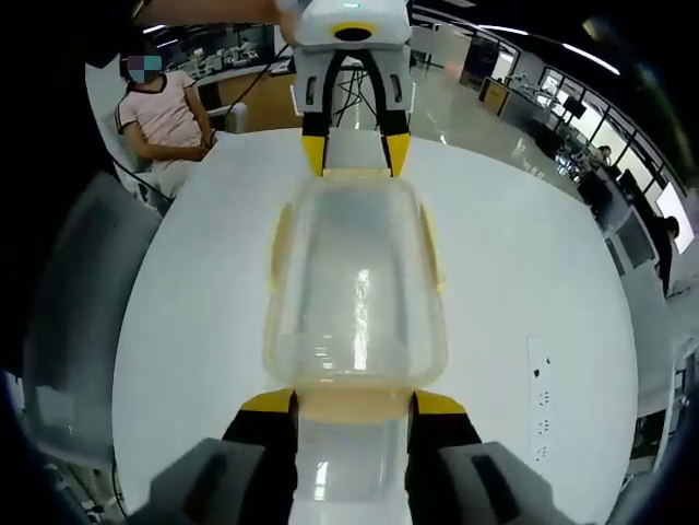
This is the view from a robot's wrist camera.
(1) is the spot at (478, 132) more distant from the lens than the spot at (511, 217)
(A) Yes
(B) No
Solution: A
(2) I want to know how far the spot at (455, 375) is from the camera.
(A) 41 centimetres
(B) 22 centimetres
(C) 77 centimetres
(D) 12 centimetres
Solution: B
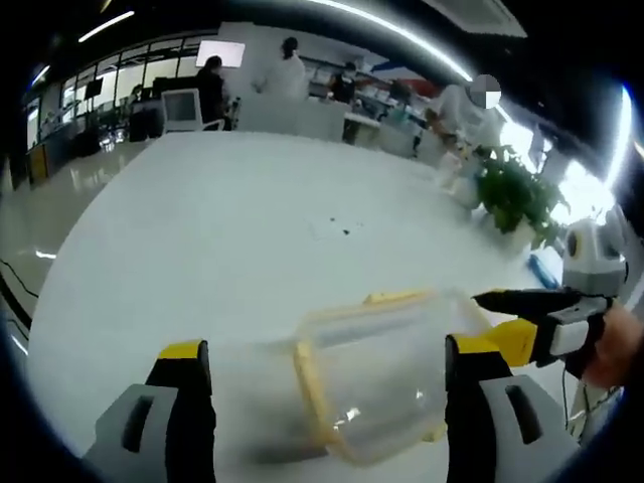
(3) is the spot at (273, 137) more distant from the lens than the spot at (501, 270)
(A) No
(B) Yes
Solution: B
(4) I want to know how far the spot at (259, 282) is from the camera.
(A) 43 centimetres
(B) 22 centimetres
Solution: B
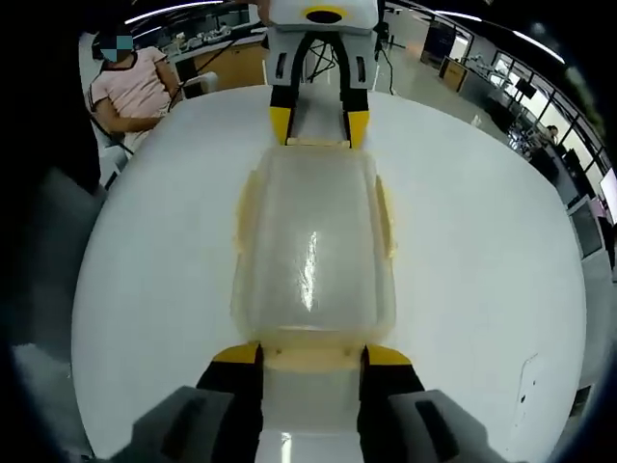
(5) is the spot at (386, 122) more distant from the lens than the spot at (351, 204)
(A) No
(B) Yes
Solution: B
(6) I want to know how far the spot at (178, 377) is from the camera.
(A) 11 centimetres
(B) 26 centimetres
(C) 41 centimetres
(D) 17 centimetres
Solution: A
